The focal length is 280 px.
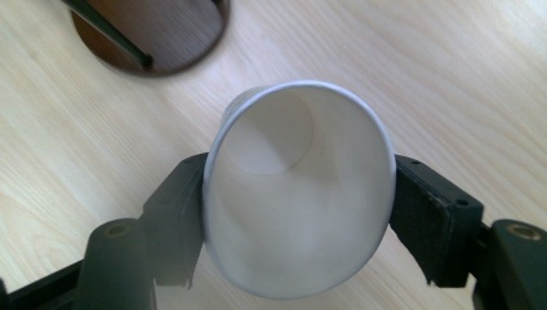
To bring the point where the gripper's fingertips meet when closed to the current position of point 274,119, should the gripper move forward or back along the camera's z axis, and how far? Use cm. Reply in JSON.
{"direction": "forward", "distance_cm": 3.8}

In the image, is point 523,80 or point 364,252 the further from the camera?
point 523,80

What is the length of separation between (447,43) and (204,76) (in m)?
0.178

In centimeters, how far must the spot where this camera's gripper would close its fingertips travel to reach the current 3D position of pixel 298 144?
4.9

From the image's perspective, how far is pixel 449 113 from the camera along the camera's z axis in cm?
20.2

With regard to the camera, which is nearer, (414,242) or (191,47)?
(414,242)

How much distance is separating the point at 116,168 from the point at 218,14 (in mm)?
125

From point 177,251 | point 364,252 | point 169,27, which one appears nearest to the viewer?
point 177,251

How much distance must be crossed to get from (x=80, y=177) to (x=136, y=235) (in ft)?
0.535

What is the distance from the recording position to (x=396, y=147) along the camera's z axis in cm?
19.9

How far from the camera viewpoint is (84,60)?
0.194 meters

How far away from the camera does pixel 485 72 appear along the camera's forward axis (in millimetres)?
205

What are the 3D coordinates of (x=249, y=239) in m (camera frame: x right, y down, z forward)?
(-0.008, 0.029, 0.096)

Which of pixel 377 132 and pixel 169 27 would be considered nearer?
pixel 377 132

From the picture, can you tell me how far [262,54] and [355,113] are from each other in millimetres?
131

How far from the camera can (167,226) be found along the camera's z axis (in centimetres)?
6.4

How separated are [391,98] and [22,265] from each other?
10.85 inches

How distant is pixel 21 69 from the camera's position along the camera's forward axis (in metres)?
0.192

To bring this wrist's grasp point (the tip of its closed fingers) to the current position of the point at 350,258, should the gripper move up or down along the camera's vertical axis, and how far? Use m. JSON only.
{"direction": "down", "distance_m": 0.027}

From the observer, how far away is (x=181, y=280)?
0.068 m

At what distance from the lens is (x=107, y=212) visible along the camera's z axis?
0.620ft

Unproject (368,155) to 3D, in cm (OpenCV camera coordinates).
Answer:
(3.2, 0.0, 9.3)

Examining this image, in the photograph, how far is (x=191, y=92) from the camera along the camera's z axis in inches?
7.70

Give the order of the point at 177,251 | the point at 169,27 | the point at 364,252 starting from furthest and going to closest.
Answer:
the point at 169,27, the point at 364,252, the point at 177,251

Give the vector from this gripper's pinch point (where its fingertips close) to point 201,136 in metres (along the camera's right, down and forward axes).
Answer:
(-0.058, -0.019, 0.082)

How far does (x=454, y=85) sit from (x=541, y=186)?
95mm

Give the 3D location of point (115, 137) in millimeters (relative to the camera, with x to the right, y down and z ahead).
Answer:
(-108, -12, 192)
